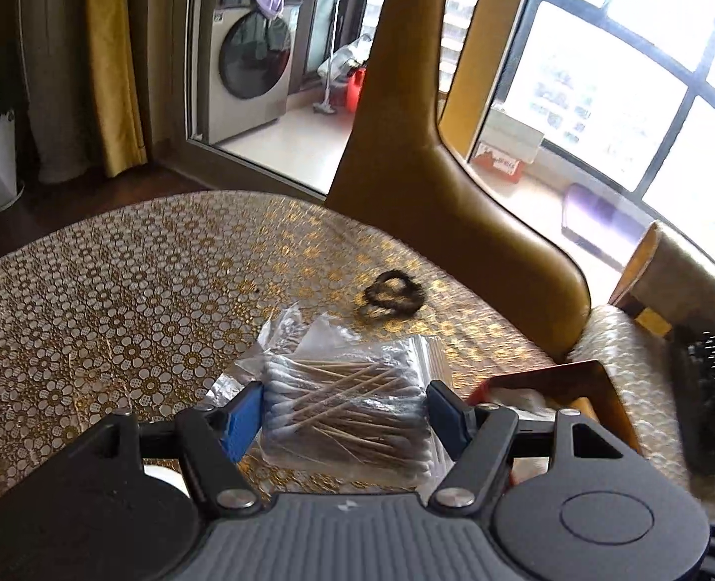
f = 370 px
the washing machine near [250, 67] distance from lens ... 1457 millimeters
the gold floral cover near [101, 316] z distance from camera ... 326 millimeters
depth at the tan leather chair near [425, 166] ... 672 millimeters
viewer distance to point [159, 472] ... 201 millimeters
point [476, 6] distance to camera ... 613 millimeters
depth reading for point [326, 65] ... 2049 millimeters
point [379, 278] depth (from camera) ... 430 millimeters
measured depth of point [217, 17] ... 1114 millimeters
